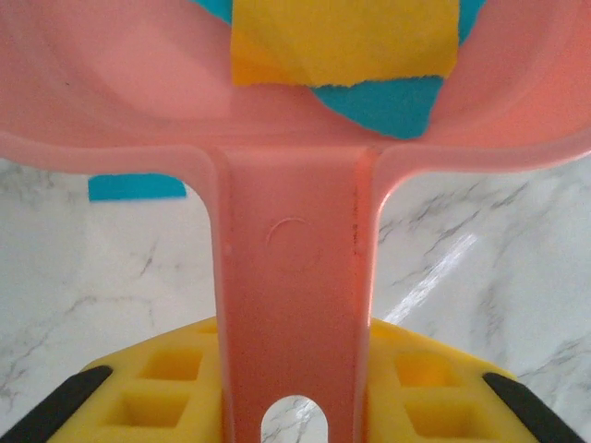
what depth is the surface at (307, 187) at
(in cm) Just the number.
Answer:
5.8
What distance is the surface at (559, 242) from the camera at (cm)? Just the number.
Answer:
24.9
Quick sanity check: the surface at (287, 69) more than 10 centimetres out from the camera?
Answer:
no
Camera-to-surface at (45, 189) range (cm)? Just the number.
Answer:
19.6
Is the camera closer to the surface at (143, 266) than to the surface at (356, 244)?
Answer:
no
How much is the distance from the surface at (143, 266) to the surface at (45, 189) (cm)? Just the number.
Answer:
6.7
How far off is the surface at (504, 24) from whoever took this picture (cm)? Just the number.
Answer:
8.2
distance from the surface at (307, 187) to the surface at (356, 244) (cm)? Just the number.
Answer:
1.2
